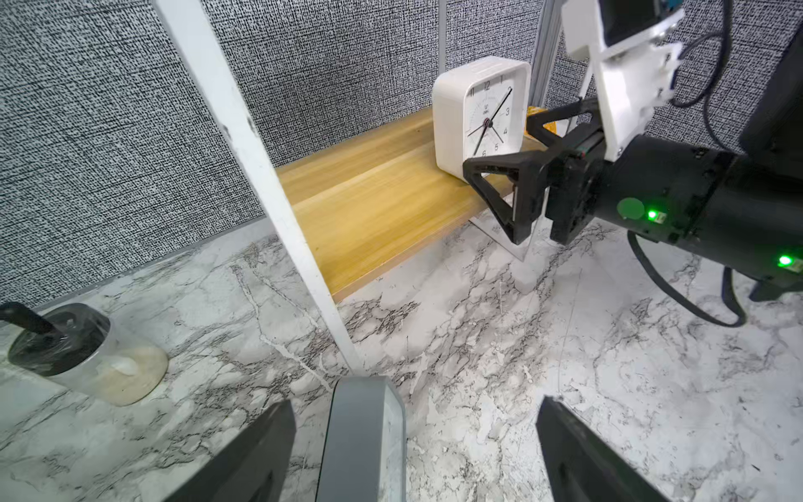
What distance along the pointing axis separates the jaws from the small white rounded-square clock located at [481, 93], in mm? 203
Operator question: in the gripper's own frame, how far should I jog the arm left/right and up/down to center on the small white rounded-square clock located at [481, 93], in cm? right: 5.9, up: 9.5
